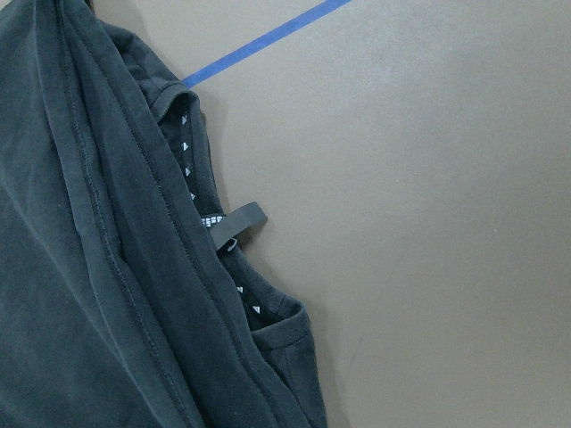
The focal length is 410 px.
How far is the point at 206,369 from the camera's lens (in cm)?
27.3

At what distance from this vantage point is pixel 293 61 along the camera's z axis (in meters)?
0.303

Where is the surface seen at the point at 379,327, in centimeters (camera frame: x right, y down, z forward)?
(5.9, 7.3, 26.1)

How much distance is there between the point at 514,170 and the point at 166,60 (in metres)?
0.270

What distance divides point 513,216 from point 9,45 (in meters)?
0.434

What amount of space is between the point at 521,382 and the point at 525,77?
185 mm

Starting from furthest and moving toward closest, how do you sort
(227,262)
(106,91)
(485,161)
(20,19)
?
(20,19)
(106,91)
(227,262)
(485,161)

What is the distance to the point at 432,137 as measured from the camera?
26.9 cm

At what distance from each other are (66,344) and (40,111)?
0.631ft

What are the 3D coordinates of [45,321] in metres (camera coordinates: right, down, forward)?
(-0.187, 0.084, 0.319)

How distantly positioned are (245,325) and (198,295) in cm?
4.1

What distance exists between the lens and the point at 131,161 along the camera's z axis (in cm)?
31.5

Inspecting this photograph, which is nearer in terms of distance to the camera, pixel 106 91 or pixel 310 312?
pixel 310 312

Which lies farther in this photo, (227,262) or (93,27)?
(93,27)

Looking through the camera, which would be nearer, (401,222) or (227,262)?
(401,222)

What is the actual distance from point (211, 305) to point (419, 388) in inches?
5.58

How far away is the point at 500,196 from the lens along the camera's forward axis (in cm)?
25.3

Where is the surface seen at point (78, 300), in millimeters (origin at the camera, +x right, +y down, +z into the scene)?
(-151, 64, 299)

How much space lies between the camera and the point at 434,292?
0.837 feet

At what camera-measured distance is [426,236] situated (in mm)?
261

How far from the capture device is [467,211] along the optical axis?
25.7 centimetres

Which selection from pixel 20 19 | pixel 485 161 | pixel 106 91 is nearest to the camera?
pixel 485 161

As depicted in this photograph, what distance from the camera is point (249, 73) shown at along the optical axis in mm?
312
